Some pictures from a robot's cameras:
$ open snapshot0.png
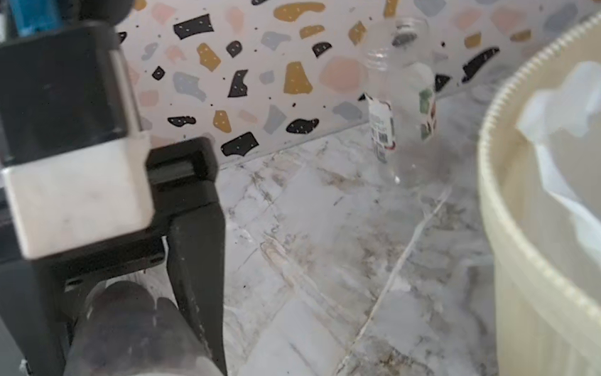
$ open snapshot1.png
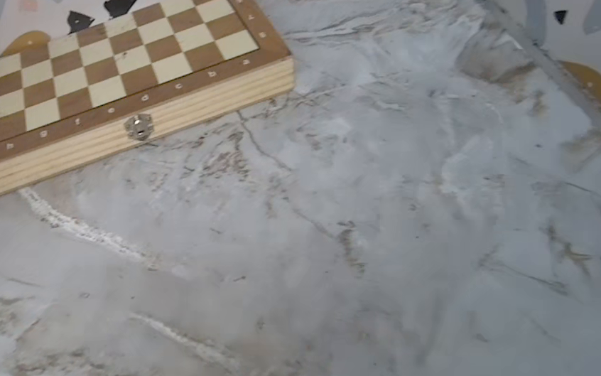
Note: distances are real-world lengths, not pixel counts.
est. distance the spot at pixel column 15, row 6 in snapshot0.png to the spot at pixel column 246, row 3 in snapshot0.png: 58.8 cm
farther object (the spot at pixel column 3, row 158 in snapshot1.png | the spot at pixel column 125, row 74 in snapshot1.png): The spot at pixel column 125, row 74 in snapshot1.png
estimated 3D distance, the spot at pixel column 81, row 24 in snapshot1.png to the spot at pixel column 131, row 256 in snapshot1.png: 28.6 cm
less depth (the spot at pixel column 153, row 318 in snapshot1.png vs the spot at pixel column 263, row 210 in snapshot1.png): The spot at pixel column 153, row 318 in snapshot1.png
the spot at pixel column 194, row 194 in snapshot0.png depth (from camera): 17.2 cm
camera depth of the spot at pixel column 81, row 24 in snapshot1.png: 45.4 cm
